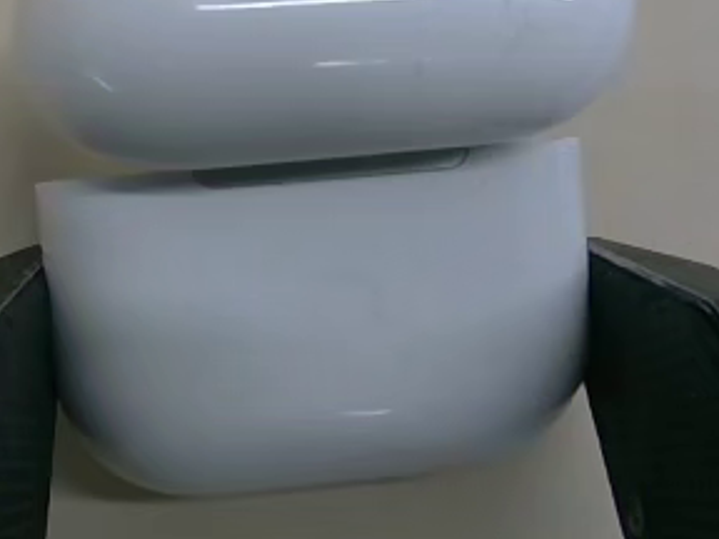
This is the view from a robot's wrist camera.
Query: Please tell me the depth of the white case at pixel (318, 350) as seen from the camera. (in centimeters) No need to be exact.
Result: 8 centimeters.
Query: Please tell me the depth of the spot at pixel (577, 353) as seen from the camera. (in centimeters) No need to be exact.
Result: 9 centimeters.
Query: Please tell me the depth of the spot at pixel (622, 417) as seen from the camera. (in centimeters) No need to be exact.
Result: 9 centimeters.
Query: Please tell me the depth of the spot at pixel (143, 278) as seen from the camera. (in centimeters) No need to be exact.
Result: 8 centimeters.
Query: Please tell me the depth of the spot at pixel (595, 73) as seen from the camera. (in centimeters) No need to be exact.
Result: 8 centimeters.
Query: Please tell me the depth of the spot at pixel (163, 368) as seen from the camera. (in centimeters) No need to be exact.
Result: 8 centimeters.
